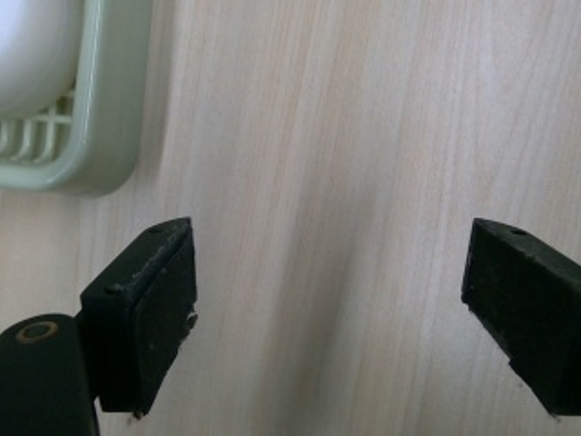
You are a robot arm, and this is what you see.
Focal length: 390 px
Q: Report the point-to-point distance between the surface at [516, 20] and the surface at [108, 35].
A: 15.0cm
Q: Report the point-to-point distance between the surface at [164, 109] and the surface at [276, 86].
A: 4.6cm
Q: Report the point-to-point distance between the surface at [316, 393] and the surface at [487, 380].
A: 6.9cm
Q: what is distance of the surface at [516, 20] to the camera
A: 15.0cm
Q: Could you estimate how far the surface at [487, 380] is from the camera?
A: 15.6cm
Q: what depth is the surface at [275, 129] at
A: 15.6cm
